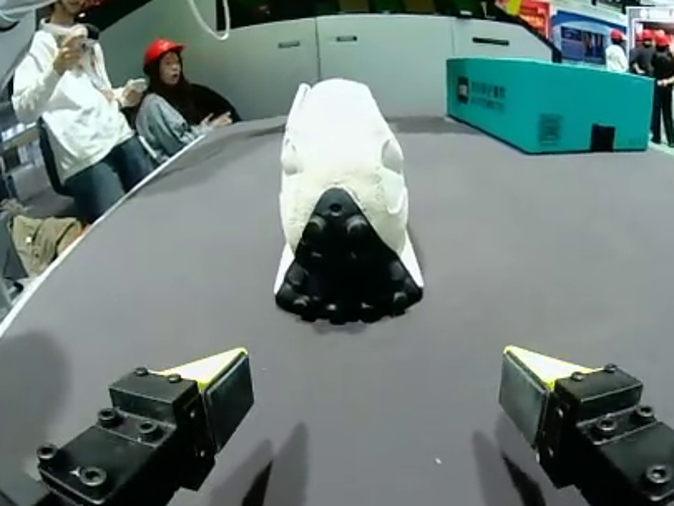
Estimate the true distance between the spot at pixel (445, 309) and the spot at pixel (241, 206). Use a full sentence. The spot at pixel (445, 309) and the spot at pixel (241, 206) sit about 26.3 cm from each other.
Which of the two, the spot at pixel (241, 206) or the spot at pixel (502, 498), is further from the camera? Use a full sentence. Of the spot at pixel (241, 206) and the spot at pixel (502, 498), the one sitting further away is the spot at pixel (241, 206).
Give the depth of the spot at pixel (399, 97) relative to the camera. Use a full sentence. Looking through the camera, the spot at pixel (399, 97) is about 252.3 cm away.
